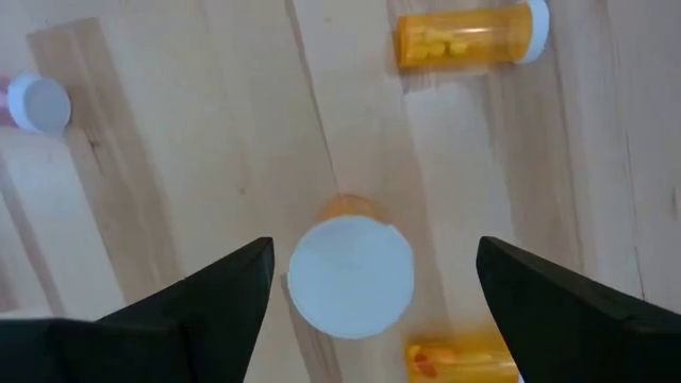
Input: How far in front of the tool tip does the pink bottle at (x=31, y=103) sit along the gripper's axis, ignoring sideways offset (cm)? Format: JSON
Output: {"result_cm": 6.2}
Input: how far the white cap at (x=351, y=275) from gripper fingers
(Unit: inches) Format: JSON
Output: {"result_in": 0.6}
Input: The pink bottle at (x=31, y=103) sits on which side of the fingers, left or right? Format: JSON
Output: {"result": "left"}
